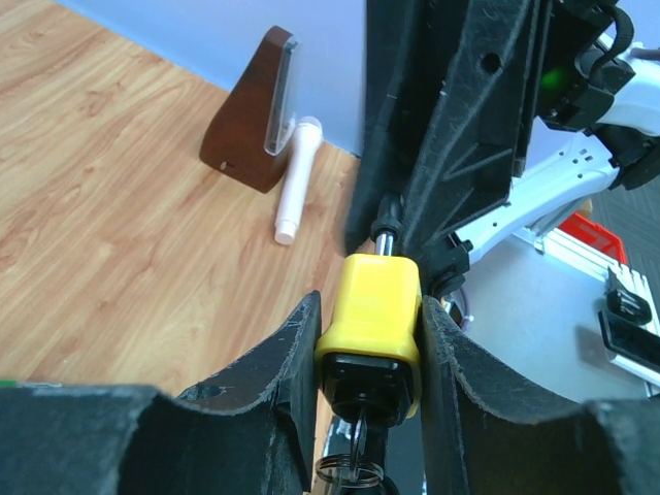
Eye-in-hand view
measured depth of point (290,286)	560 mm.
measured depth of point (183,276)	519 mm.
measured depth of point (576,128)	293 mm.
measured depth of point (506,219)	483 mm.
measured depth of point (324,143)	750 mm.
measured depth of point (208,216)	580 mm.
